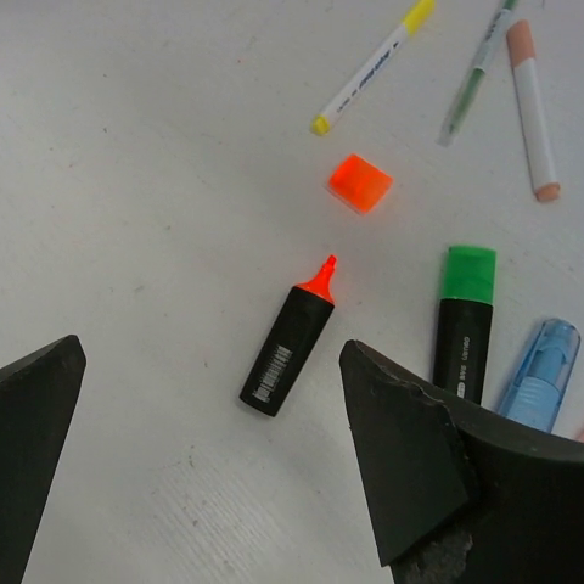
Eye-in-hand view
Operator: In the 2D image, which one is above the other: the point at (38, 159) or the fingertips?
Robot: the point at (38, 159)
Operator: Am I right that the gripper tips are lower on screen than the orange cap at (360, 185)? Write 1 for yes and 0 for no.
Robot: 1
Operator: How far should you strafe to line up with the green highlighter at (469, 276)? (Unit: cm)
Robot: right by 13.8
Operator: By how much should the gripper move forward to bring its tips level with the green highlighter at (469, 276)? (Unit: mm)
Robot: 95
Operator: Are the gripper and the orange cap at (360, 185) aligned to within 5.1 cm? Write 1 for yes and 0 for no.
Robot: 0
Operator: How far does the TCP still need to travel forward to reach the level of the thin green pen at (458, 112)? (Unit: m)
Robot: 0.202
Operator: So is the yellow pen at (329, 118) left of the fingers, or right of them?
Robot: right
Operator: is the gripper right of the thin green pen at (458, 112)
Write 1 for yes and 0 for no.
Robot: 0
